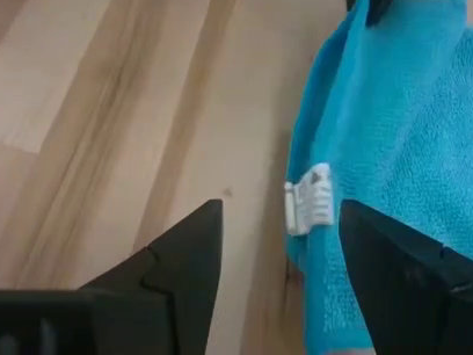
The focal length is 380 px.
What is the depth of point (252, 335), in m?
0.125
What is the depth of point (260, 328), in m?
0.126
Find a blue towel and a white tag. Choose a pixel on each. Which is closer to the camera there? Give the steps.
Blue towel: at (457, 121), depth ≈ 17.4 cm
White tag: at (310, 214), depth ≈ 13.0 cm
Comparison: 13.0 < 17.4
Closer: white tag
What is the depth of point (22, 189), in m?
0.130
